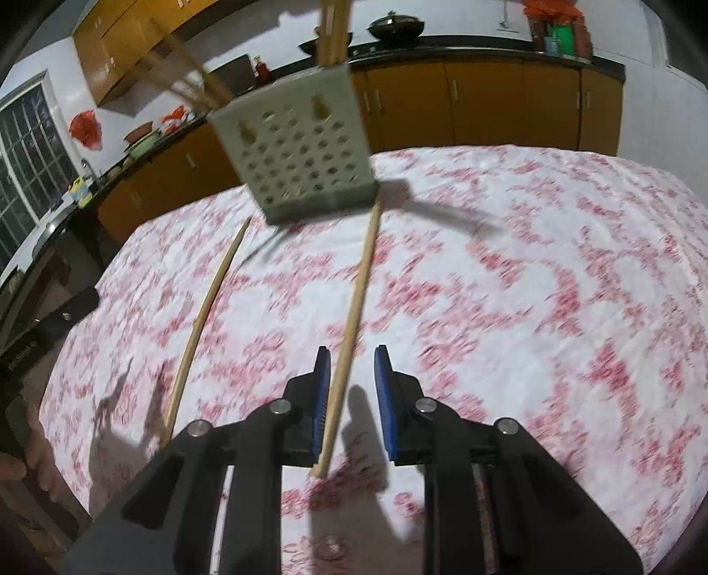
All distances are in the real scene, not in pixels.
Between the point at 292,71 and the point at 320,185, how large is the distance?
181.8cm

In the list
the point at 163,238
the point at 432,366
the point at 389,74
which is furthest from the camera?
the point at 389,74

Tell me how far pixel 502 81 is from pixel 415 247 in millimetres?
1386

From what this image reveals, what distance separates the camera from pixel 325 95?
18.3 centimetres

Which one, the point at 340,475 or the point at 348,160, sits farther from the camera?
the point at 348,160

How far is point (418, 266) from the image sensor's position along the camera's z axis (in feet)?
0.661

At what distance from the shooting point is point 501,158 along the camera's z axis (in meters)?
0.291

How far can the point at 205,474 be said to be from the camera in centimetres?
4.7

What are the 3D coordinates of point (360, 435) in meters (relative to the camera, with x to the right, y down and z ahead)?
(0.004, 0.079, 0.131)

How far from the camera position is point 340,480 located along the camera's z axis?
116 millimetres

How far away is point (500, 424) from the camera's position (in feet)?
0.197

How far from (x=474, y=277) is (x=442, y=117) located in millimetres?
1327

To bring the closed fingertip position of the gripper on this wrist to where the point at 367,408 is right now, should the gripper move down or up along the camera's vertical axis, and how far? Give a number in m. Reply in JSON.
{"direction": "down", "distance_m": 0.030}

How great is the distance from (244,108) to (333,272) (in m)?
0.167

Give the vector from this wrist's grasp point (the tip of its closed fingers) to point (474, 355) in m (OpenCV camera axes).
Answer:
(0.070, 0.003, 0.015)

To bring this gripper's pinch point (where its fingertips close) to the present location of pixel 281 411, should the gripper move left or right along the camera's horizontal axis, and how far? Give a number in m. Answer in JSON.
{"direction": "left", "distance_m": 0.021}

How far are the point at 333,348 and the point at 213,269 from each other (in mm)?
180

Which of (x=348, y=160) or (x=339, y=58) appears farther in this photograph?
(x=348, y=160)

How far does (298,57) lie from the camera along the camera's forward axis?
4.315 feet

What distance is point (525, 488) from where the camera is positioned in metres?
0.038

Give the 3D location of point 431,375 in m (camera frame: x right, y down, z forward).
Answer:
(0.045, 0.049, 0.144)

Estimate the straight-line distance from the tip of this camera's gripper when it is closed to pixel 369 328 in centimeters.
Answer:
4.9

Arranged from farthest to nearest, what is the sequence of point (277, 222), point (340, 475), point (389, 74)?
point (389, 74)
point (277, 222)
point (340, 475)

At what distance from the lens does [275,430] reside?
63 mm

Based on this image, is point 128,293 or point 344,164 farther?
point 128,293

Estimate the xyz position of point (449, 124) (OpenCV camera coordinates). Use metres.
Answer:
(0.501, -0.842, 1.147)

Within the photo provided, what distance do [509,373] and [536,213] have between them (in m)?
0.169
